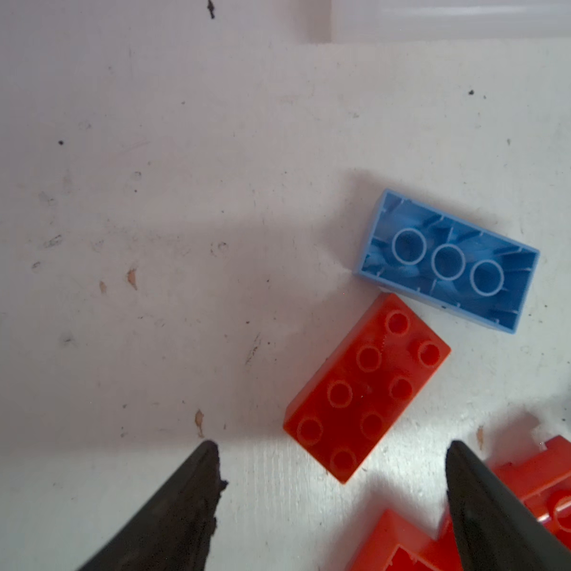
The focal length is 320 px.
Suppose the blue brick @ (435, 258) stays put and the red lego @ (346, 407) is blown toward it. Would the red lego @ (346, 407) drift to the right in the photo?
yes
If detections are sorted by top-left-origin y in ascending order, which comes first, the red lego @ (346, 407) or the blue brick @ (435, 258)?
the blue brick
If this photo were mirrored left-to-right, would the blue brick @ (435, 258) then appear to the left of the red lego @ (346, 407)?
yes
